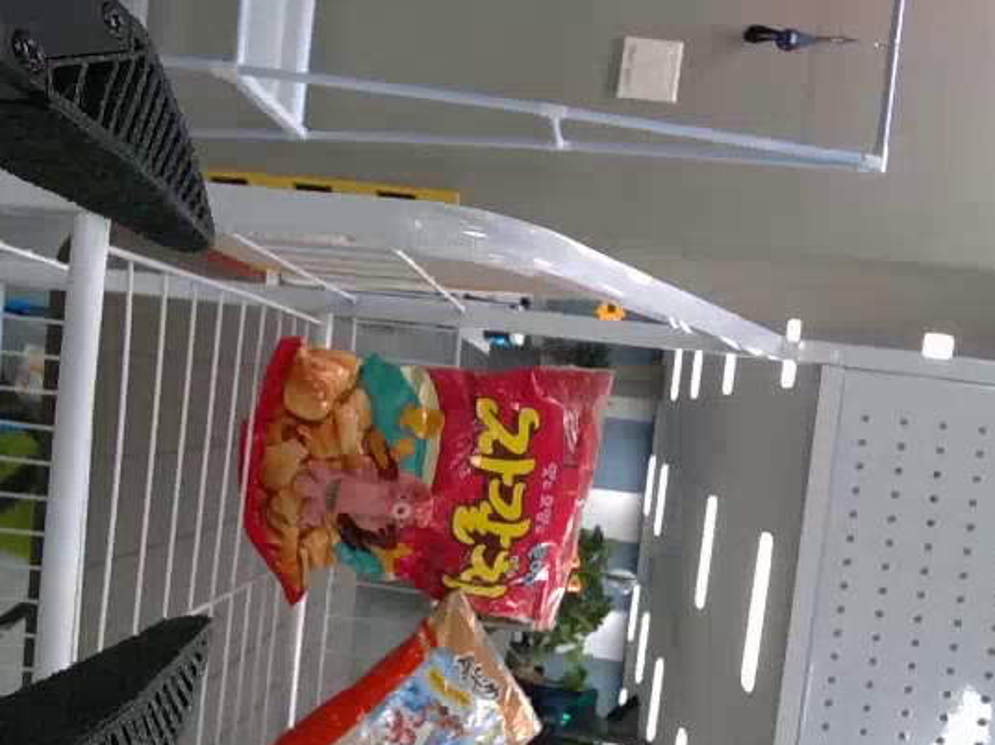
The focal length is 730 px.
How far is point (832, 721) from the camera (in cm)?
48.6
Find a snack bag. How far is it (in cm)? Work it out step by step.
Position in the image: (443, 480)
Endpoints: (249, 464), (584, 501)
Span in the image = sqrt((584 - 249)^2 + (501 - 464)^2) = 337 px
Real span: about 20.9 cm
Distance = focal length * real span / span in the image = 730 * 20.9 / 337 = 45.3 cm
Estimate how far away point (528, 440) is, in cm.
44.2
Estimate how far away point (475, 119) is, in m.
1.493
